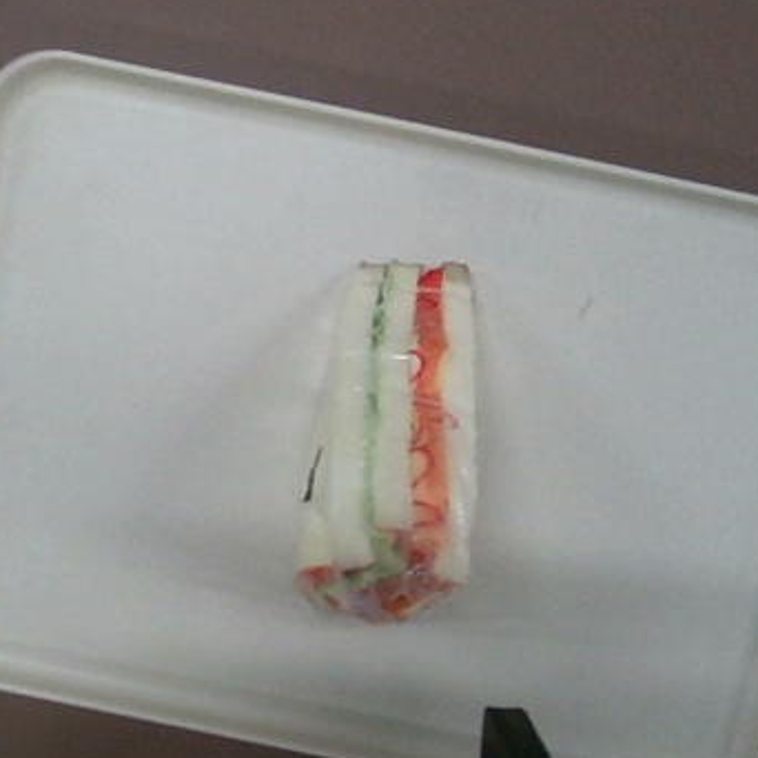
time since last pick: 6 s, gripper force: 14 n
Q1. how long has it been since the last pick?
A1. it's been 6 seconds since the last pick.

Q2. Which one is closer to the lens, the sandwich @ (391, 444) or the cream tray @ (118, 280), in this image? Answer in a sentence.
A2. Between the cream tray @ (118, 280) and the sandwich @ (391, 444), the nearer to the camera turns out to be the sandwich.

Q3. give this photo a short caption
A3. wrapped sandwich on a white tray

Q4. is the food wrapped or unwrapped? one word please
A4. wrapped

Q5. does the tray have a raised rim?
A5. yes, it does

